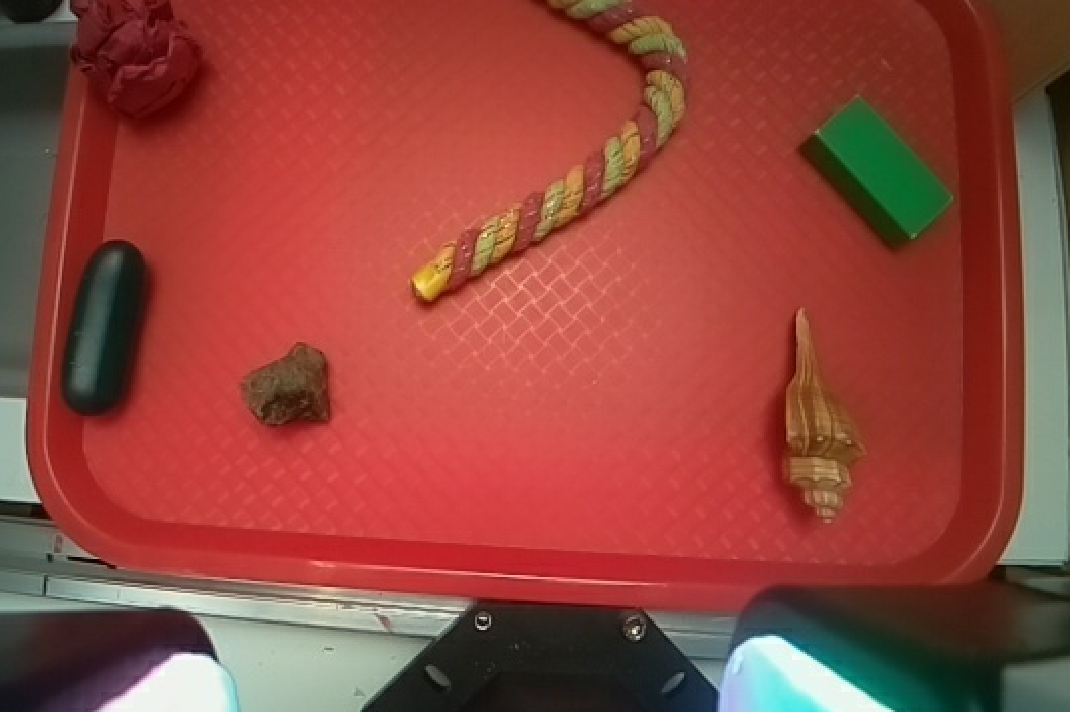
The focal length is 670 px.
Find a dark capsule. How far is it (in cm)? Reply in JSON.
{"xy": [105, 326], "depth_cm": 26.3}
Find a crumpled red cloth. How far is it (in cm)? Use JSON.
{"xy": [135, 49], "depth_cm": 25.8}
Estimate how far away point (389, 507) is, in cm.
27.3
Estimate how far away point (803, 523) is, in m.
0.270
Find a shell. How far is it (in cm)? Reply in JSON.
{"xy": [815, 421], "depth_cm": 25.4}
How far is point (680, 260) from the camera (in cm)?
28.0
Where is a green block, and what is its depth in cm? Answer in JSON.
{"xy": [875, 169], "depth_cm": 26.8}
